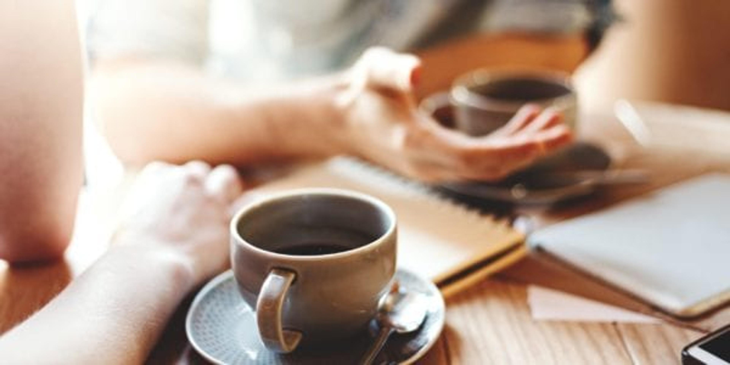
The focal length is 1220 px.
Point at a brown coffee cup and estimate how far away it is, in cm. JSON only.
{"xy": [312, 264], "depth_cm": 67.6}
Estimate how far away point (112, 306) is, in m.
0.712
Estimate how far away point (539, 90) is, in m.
0.963
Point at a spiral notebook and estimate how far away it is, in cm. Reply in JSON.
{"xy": [421, 223], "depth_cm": 85.9}
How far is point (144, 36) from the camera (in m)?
1.068
